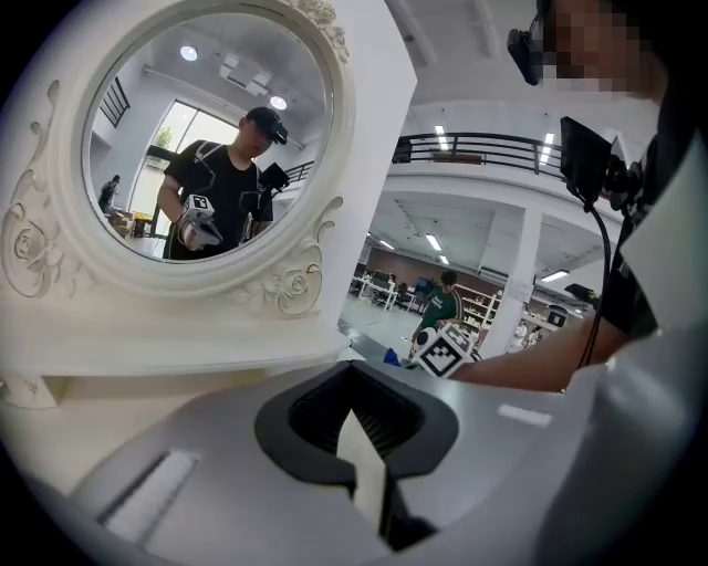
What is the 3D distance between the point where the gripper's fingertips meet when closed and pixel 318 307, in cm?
35.1

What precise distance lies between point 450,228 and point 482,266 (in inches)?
76.59

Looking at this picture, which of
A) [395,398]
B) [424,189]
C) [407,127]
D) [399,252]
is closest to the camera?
[395,398]

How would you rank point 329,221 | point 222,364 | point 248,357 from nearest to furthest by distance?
1. point 222,364
2. point 248,357
3. point 329,221

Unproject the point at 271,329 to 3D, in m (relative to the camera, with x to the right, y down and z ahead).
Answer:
(-0.165, 0.108, 0.327)

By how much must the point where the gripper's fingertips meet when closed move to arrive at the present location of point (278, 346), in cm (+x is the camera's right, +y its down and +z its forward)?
(-13.9, 7.1, 17.2)

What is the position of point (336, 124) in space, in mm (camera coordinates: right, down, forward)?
(-29, -353, 300)

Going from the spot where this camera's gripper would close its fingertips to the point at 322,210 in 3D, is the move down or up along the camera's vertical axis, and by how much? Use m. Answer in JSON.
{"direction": "up", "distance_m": 0.204}

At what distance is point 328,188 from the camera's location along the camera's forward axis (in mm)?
340

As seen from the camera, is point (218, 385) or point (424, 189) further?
point (424, 189)

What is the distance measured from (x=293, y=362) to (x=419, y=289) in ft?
15.942

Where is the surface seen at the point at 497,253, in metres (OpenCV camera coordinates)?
(3.405, -0.585, 3.112)

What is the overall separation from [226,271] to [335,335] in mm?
283

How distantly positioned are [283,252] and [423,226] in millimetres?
4346

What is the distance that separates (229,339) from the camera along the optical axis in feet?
0.797

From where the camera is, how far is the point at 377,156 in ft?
1.543

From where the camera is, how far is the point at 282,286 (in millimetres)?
345

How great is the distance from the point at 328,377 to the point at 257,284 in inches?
11.27

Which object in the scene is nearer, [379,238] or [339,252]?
[339,252]

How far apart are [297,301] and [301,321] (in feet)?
0.196

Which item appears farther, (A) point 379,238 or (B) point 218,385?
(A) point 379,238

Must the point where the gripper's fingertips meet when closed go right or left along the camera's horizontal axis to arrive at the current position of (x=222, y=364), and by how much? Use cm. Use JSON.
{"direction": "left", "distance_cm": 18.4}

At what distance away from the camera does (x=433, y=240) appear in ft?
13.674

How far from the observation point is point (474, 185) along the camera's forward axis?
177.6 centimetres

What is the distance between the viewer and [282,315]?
369mm

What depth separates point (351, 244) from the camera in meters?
0.506

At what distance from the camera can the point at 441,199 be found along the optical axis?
2.308 metres
